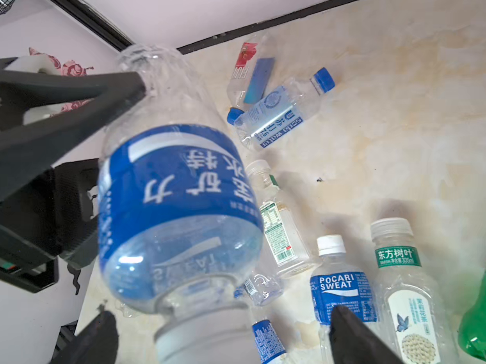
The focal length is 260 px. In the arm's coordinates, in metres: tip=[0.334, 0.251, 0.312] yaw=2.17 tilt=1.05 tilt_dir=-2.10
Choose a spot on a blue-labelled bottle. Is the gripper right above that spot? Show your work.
Blue-labelled bottle: pixel (340, 286)
Going straight down, the gripper lands at: (219, 321)
Error right in the picture ≈ -0.011 m (measured parallel to the ground, though from here the point appears right of the landing spot)
Error up in the picture ≈ 0.019 m
Picture right, in the arm's axes = (cos(yaw), sin(yaw)) = (cos(2.17), sin(2.17)) = (-0.564, 0.826)
Picture up, in the arm's axes = (-sin(yaw), cos(yaw)) = (-0.826, -0.564)
Move = error right × picture right + error up × picture up = -0.011 × (-0.564, 0.826) + 0.019 × (-0.826, -0.564) = (-0.009, -0.020) m
Target = tip + move = (0.334, 0.251) + (-0.009, -0.020) = (0.325, 0.231) m
Distance to move = √((-0.009)² + (-0.020)²) = 0.022 m
Lined up (within 0.02 m)? 0.022 ≥ 0.02, so no
